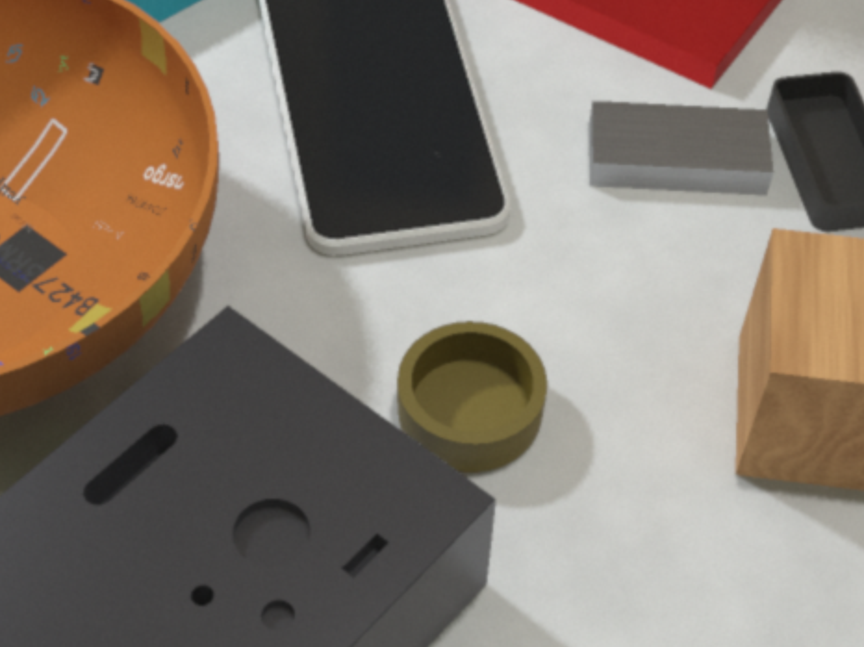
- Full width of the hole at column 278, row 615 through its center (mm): 9 mm
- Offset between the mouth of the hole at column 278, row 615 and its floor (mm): 4 mm
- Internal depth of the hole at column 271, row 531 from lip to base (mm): 5 mm
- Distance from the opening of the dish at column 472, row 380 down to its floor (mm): 16 mm
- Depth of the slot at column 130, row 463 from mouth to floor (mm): 14 mm
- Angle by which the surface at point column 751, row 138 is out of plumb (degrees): 90 degrees
